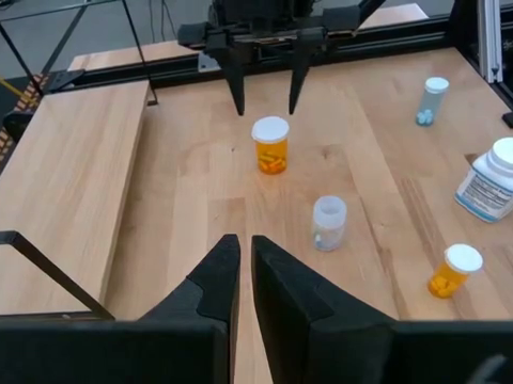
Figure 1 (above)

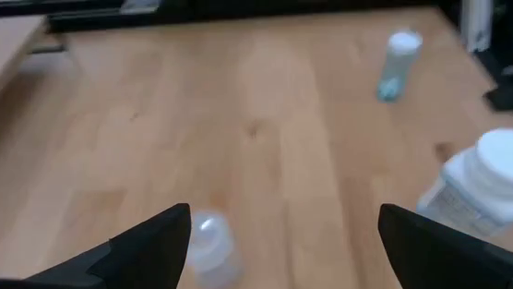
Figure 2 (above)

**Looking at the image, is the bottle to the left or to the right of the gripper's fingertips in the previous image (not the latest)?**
right

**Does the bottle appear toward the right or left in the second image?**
right

